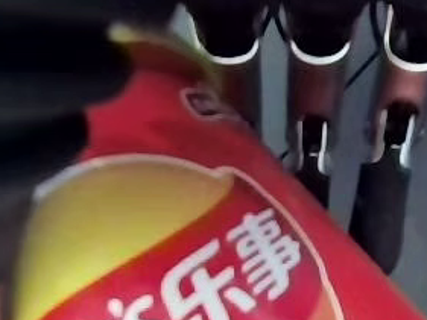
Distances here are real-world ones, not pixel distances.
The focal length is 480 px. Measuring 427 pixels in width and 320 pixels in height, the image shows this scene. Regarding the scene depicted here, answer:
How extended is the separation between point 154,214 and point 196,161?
0.013 meters

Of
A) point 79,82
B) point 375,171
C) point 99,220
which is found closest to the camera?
point 79,82

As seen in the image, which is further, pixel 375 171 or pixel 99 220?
pixel 375 171

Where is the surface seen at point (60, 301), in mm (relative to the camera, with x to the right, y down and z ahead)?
(-23, 21, 72)

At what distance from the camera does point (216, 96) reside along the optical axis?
0.101 meters

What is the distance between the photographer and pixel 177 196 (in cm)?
7.8

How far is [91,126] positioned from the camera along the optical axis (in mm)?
84

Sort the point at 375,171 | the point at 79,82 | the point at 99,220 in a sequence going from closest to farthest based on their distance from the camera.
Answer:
the point at 79,82 → the point at 99,220 → the point at 375,171

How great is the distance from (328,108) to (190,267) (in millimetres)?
67

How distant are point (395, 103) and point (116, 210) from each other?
0.069m

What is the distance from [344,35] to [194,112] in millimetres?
37

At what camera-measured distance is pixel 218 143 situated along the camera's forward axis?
0.088 metres

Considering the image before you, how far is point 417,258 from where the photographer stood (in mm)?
159

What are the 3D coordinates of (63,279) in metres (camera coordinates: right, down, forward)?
(-0.022, 0.018, 0.073)

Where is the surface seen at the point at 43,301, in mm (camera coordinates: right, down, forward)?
(-25, 21, 73)

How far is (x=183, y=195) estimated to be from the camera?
0.079m

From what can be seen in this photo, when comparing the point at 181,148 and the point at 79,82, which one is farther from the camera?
the point at 181,148

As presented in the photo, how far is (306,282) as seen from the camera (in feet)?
0.241

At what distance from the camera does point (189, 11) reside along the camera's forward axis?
10.2 centimetres

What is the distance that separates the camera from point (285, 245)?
77mm

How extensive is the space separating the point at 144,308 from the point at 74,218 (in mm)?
18
